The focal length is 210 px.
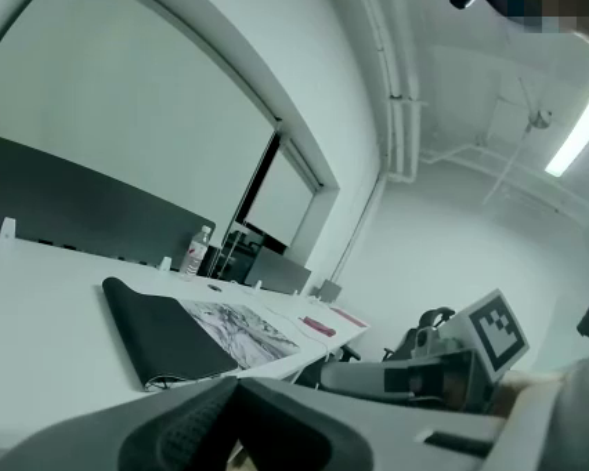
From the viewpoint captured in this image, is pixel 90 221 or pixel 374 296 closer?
pixel 90 221

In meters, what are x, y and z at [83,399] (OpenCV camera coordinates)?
(-0.227, 0.177, 0.107)

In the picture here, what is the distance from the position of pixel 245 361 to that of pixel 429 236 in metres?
3.369

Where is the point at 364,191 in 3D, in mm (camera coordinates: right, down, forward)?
(924, -592, 2855)

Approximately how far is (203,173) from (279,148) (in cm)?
69.4

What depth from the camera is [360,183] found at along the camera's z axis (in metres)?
2.559

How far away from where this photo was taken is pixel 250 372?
366mm

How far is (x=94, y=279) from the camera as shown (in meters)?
0.347

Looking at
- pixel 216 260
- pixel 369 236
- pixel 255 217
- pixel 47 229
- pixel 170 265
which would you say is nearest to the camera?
pixel 47 229

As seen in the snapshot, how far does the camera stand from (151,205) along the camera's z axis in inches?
23.11

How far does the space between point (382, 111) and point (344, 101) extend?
83.0cm

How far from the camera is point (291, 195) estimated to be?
1.775 m

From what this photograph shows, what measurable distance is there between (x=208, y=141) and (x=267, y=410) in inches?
41.53

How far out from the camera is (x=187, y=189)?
2.885 feet

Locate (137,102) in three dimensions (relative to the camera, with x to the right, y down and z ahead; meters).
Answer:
(-0.527, -0.525, 0.588)

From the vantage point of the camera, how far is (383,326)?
9.201ft

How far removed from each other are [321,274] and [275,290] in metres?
1.141

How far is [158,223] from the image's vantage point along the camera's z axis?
2.052 feet

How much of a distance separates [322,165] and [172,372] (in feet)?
5.745

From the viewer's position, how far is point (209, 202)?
100.7 centimetres

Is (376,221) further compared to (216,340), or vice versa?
(376,221)

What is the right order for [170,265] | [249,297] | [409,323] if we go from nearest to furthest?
[170,265] → [249,297] → [409,323]

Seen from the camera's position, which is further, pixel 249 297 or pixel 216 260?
pixel 216 260
